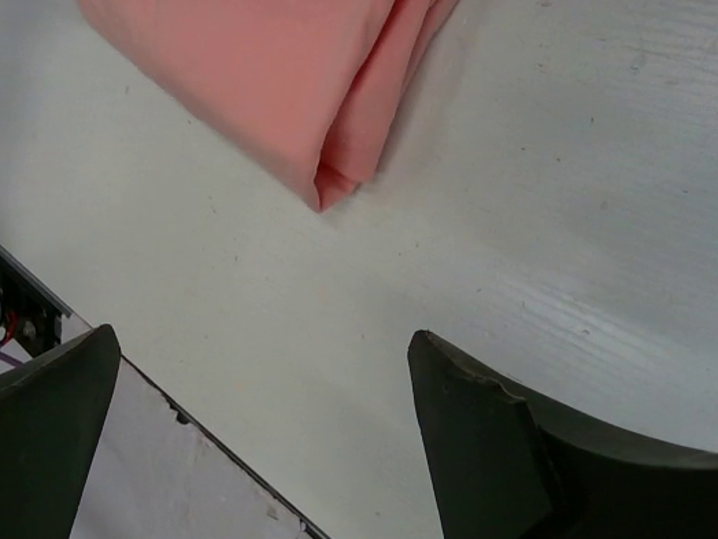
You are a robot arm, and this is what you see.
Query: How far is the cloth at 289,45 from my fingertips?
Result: around 6.4 in
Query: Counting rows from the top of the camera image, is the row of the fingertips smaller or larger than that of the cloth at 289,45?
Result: larger
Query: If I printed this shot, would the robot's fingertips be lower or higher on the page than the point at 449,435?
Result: higher
